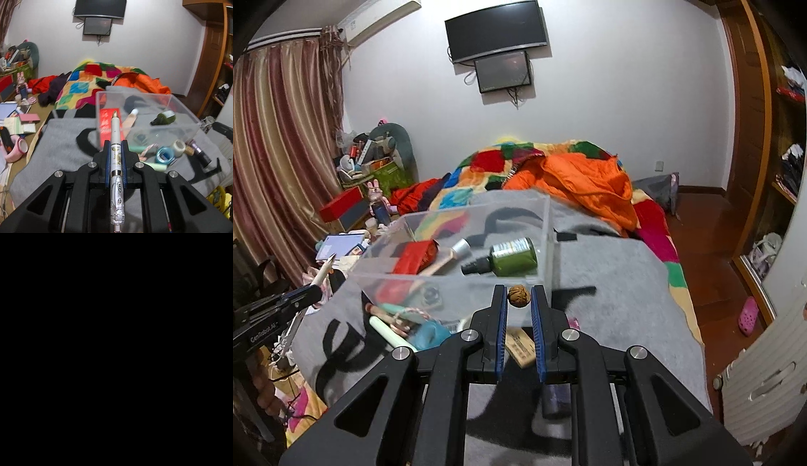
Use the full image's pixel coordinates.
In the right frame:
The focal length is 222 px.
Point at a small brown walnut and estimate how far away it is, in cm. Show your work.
Position in the image: (519, 295)
Endpoints: (518, 285), (518, 308)
Size in the image = 308 − 285 = 23 px
Real size ≈ 1.3 cm
Distance = focal length × real size / size in the image = 222 × 1.3 / 23 = 12.5 cm
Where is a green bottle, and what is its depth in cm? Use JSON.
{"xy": [512, 256], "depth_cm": 26.3}
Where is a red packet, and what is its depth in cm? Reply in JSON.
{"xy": [414, 256], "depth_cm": 32.7}
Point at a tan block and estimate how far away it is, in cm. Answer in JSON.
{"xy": [520, 346], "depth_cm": 19.1}
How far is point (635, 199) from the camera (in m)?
0.689
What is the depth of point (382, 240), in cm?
30.2
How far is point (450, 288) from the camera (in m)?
0.200
